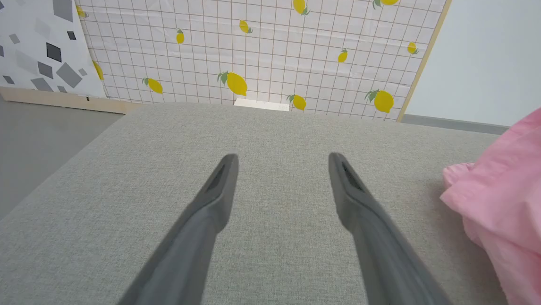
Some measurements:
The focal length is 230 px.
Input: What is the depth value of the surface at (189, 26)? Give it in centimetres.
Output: 75
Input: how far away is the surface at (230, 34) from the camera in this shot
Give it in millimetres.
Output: 751
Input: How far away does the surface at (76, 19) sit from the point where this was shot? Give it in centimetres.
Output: 75
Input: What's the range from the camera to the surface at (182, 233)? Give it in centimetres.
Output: 7
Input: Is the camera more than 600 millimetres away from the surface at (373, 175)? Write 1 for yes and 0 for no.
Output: 0
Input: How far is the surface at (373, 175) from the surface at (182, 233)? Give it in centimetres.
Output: 27
